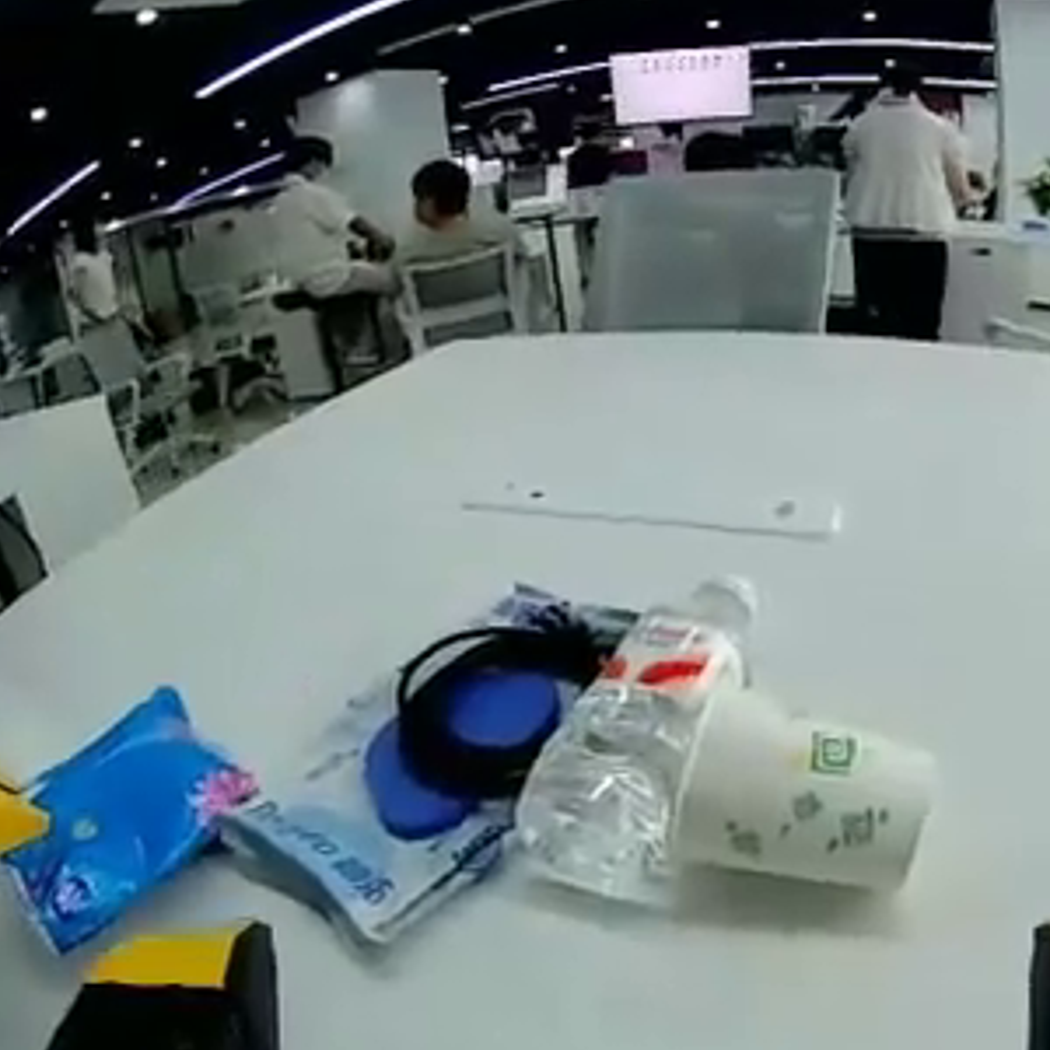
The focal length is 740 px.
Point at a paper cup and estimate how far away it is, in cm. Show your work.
Location: (789, 792)
Opposite edges: (781, 874), (829, 723)
Apparent size = √((829 - 781)² + (874 - 723)²) = 158 px
Real size ≈ 5.8 cm
Depth = focal length · real size / apparent size = 740 · 5.8 / 158 = 27.2 cm
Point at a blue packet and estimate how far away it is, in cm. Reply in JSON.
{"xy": [134, 803], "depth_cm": 29.4}
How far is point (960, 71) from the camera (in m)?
3.996
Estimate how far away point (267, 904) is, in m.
0.282
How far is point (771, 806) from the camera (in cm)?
25.4
